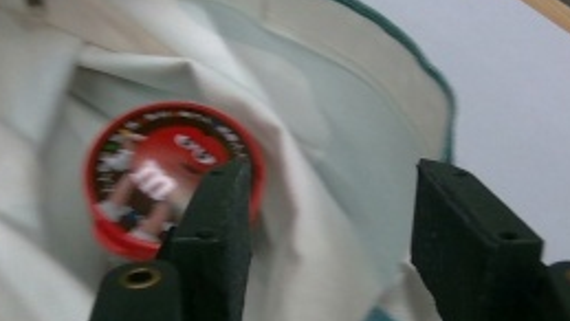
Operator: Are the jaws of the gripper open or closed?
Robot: The jaws of the gripper are open.
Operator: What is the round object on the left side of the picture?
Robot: A container with a red lid
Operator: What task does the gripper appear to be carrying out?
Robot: Reaching into a fabric bag
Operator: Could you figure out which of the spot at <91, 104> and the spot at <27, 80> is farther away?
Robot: The spot at <91, 104>
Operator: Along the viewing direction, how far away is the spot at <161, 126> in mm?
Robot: 180 millimetres
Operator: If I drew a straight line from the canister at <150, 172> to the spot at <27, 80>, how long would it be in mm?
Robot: 106 millimetres
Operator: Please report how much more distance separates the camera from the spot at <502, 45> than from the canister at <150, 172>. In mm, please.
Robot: 207 millimetres
